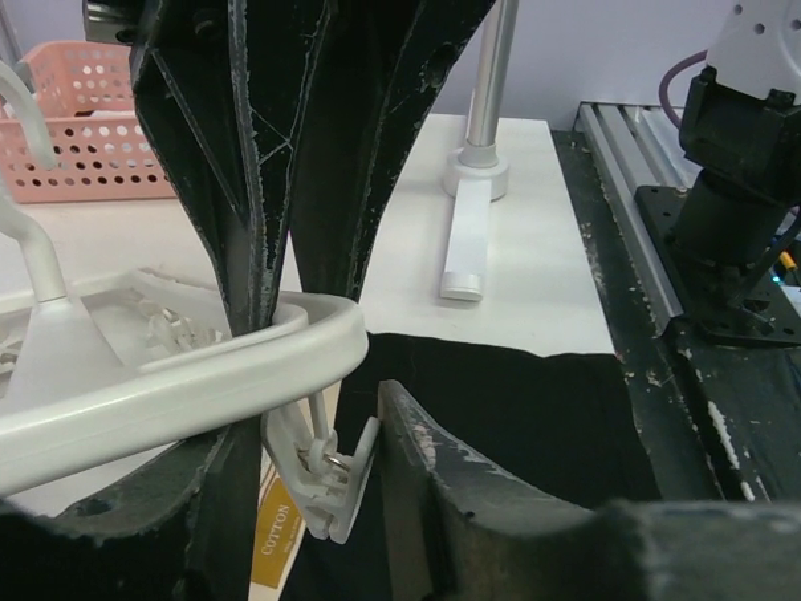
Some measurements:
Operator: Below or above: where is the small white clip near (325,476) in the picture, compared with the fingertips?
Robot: In the picture, the small white clip near (325,476) is below the fingertips.
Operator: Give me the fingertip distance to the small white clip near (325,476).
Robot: From the end effector fingertips to the small white clip near (325,476) it is 22 millimeters.
